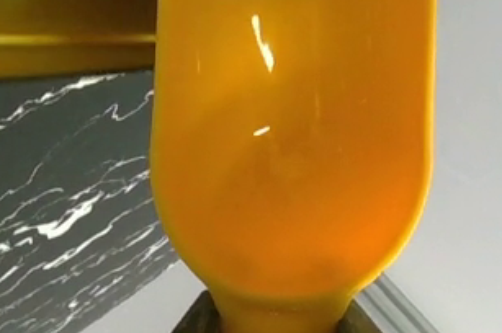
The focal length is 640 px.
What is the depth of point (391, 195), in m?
0.12
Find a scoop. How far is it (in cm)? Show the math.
Location: (293, 67)
Opposite edges: (150, 157), (428, 165)
Apparent span = sqrt((428 - 150)**2 + (165 - 157)**2) = 278 px
Physical span ~ 5.0 cm
Distance from the camera = focal length * physical span / apparent span = 640 * 5.0 / 278 = 11.5 cm
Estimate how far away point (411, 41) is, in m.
0.11
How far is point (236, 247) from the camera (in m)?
0.12
